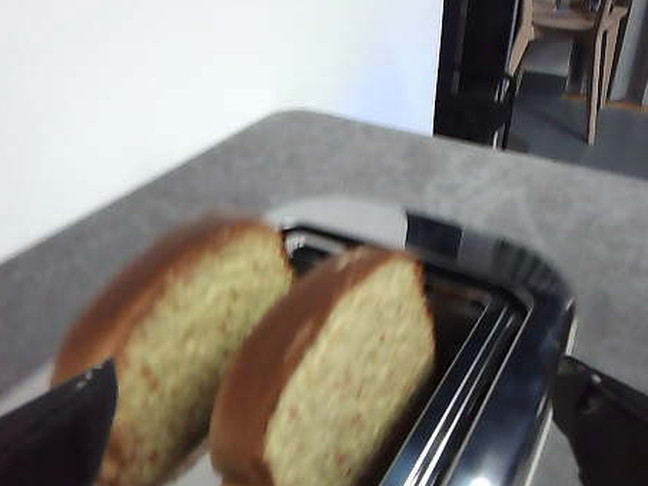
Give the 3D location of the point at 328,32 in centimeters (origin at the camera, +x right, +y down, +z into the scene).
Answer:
(0.7, -33.3, 103.0)

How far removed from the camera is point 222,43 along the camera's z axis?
80.9 centimetres

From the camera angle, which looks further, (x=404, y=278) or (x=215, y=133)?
(x=215, y=133)

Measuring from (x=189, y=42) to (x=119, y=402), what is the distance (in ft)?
2.098

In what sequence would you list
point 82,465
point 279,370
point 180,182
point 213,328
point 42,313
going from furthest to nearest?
point 180,182 → point 42,313 → point 213,328 → point 279,370 → point 82,465

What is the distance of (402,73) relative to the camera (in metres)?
1.341

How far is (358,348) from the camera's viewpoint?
0.198 metres

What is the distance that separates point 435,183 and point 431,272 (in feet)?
1.583

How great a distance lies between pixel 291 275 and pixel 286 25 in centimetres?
74.3

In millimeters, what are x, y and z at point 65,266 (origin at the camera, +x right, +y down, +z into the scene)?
(-238, 22, 605)

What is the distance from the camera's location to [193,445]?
210 mm

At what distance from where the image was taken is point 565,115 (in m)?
3.078

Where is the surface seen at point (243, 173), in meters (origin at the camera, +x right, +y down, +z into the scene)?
(-0.095, -0.082, 0.773)

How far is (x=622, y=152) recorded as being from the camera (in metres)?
2.721

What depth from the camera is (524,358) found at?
230mm

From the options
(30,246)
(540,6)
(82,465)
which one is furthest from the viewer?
(540,6)

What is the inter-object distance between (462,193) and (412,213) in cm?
42.0

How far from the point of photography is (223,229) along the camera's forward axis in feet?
0.740

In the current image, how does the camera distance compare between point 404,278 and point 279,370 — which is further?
point 404,278

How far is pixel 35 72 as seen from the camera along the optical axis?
591mm

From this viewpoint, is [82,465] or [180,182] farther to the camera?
[180,182]

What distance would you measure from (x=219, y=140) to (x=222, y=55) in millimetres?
109

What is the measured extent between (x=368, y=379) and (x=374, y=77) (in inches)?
42.66
